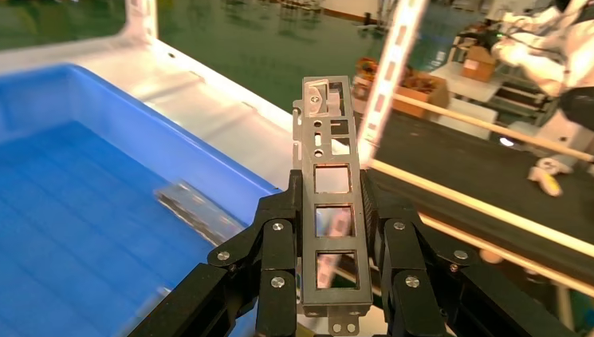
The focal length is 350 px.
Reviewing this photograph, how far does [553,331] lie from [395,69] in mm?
491

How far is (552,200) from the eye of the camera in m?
1.190

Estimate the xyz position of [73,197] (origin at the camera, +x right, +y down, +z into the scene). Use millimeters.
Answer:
(-217, 29, 344)

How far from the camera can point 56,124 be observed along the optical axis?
1.352 feet

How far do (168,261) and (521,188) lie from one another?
4.338 ft

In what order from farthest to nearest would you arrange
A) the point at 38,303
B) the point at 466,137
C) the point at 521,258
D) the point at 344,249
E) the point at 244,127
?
the point at 466,137 > the point at 521,258 > the point at 244,127 > the point at 38,303 > the point at 344,249

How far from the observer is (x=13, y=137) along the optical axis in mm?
378

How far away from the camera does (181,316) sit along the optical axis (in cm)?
8.3

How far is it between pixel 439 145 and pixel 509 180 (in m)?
0.313

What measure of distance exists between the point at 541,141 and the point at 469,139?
32.1 centimetres

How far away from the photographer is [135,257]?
1.034 feet

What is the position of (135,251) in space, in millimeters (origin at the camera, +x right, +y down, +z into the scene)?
(-148, 77, 320)

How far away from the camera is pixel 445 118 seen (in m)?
1.855

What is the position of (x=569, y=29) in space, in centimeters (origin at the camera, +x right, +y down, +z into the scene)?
(115.0, -58.8, 142.6)

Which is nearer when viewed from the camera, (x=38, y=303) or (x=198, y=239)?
(x=38, y=303)

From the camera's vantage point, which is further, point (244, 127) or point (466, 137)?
point (466, 137)

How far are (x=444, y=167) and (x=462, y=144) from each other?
32.2cm

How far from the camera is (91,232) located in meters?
0.321

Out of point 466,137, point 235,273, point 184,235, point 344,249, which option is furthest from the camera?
point 466,137

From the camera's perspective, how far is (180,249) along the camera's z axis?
0.336 metres

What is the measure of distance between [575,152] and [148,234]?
181.8 cm

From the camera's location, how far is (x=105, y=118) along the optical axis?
0.409 m

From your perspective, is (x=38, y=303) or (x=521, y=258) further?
(x=521, y=258)
